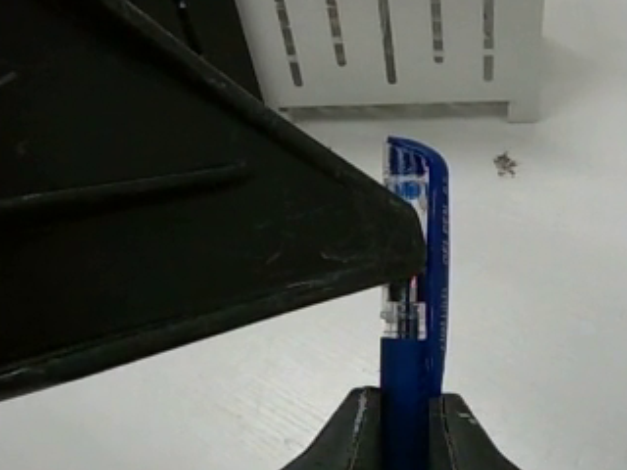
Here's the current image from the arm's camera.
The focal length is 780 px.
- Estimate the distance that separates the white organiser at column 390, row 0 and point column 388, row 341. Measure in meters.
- 0.355 meters
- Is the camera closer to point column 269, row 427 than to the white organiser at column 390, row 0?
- yes
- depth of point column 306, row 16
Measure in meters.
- 0.478 meters
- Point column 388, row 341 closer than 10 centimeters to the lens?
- no
